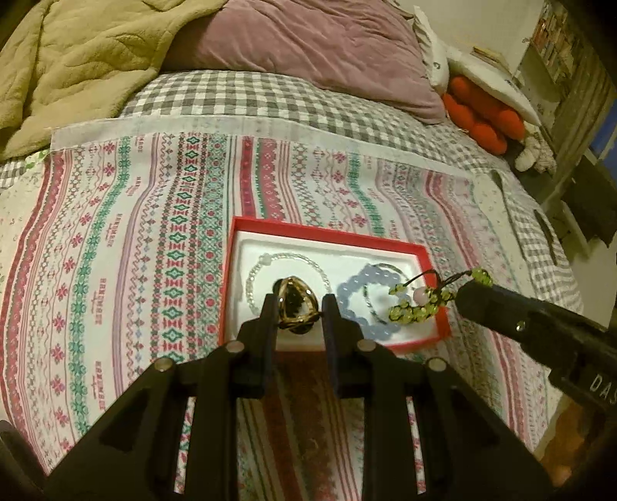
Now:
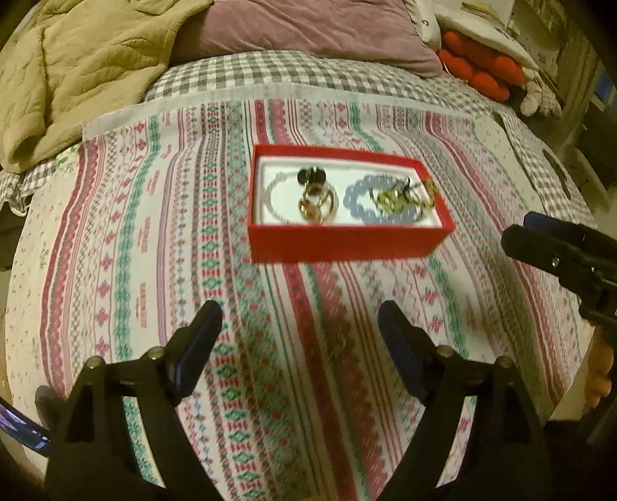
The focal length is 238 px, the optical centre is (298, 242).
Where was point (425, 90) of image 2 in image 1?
[428, 142]
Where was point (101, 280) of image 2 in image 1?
[54, 342]
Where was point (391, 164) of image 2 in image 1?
[392, 250]
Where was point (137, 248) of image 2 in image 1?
[90, 316]
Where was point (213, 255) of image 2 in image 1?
[175, 347]
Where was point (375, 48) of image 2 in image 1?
[382, 86]
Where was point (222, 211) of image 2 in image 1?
[188, 288]
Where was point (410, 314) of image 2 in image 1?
hidden
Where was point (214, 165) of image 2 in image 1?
[184, 220]
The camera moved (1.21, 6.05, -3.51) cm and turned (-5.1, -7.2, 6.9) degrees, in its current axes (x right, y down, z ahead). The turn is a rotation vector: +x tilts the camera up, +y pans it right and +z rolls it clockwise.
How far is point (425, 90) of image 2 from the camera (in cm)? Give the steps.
In image 1: (428, 142)
Lens distortion: too large to triangulate
Depth ≈ 41.1 cm
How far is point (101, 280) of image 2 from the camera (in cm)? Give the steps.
In image 1: (54, 342)
Lens distortion: too large to triangulate
Depth ≈ 17.1 cm
